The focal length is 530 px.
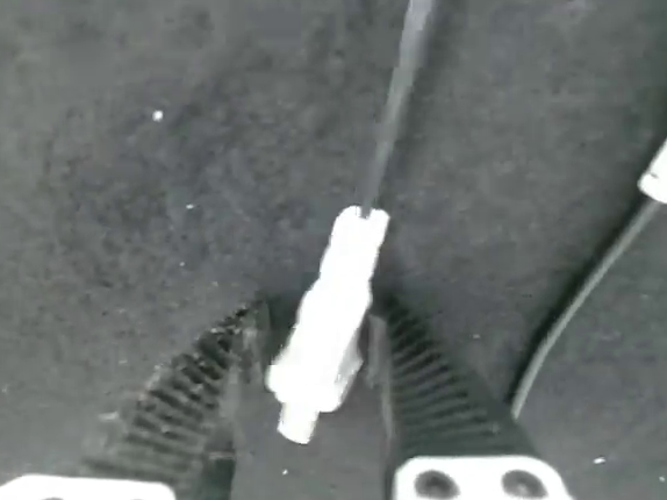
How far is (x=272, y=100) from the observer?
0.323ft

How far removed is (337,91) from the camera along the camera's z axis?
0.098 metres

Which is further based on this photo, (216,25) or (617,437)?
(617,437)

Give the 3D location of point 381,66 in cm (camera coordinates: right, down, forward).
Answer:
(0.9, -3.3, 9.6)

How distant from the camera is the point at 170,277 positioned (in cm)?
11.6

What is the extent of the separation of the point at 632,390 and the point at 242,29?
123 millimetres

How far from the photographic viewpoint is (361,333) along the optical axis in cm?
11.6

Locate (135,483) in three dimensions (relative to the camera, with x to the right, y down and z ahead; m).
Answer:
(-0.028, 0.033, 0.074)

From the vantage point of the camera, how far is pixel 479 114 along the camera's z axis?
101 millimetres

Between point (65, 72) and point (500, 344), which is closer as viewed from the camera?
point (65, 72)

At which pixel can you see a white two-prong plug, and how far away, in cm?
(330, 319), 10.9 cm

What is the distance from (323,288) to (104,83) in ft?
0.189

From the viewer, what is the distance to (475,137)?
0.337ft

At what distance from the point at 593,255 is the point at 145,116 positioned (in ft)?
0.316

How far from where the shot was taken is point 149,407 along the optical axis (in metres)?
0.091

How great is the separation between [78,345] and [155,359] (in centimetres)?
1.8

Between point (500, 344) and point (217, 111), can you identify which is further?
point (500, 344)

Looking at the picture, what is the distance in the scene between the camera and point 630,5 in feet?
0.303
